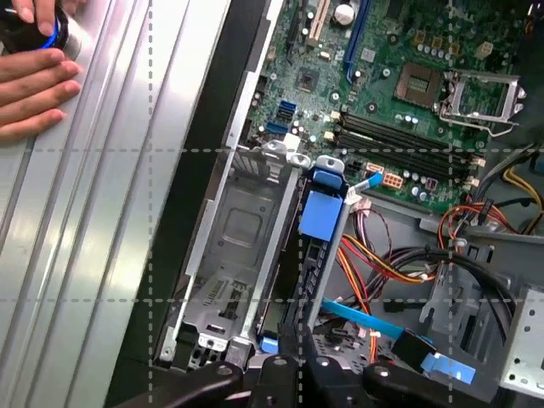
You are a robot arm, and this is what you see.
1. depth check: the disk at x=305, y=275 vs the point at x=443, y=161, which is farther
The point at x=443, y=161
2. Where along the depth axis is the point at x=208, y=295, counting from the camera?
Approx. 27.4 cm
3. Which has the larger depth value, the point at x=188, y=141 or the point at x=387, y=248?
The point at x=387, y=248
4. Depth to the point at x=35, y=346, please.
Approx. 36.0 cm
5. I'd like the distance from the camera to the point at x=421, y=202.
Approx. 34.5 cm
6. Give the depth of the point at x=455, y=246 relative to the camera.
Approx. 32.6 cm
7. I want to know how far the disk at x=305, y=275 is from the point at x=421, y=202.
Approx. 19.7 cm
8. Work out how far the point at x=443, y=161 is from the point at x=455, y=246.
Approx. 8.8 cm
